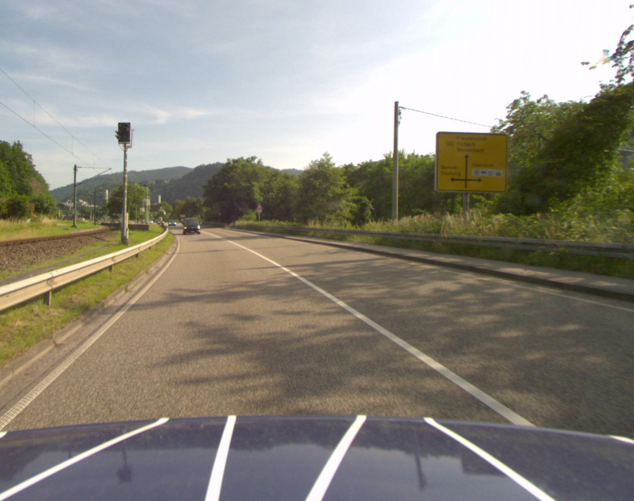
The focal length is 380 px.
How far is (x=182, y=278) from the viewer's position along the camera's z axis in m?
10.9

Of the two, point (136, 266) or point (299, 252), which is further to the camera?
point (299, 252)

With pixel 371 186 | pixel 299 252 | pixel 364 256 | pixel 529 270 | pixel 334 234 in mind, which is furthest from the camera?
pixel 371 186

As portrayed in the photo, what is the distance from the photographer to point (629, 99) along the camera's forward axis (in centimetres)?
2079

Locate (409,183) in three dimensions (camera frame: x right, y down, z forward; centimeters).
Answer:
(1278, -1014, 6078)

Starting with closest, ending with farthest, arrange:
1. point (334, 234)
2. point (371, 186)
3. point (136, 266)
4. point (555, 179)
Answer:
point (136, 266) → point (555, 179) → point (334, 234) → point (371, 186)

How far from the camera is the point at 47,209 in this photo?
48408mm

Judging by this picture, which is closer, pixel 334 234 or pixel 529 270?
pixel 529 270

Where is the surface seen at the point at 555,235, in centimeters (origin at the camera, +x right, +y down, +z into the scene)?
(566, -43, 1107)

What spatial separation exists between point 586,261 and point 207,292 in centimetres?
839

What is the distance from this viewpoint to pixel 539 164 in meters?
19.9

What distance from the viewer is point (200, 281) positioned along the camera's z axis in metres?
10.5

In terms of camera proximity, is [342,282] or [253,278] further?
[253,278]

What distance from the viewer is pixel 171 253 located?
19.2 m

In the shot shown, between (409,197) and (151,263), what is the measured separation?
47.6m

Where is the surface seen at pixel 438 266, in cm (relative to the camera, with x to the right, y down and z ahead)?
(322, 42, 1191)

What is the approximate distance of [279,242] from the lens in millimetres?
24165

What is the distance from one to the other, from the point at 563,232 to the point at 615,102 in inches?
515

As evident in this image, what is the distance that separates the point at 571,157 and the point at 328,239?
1166 centimetres

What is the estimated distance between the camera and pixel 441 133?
15.4 metres

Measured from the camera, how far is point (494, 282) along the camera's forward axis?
932 centimetres

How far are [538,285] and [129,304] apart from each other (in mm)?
8264

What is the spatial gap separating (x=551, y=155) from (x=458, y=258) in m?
10.8
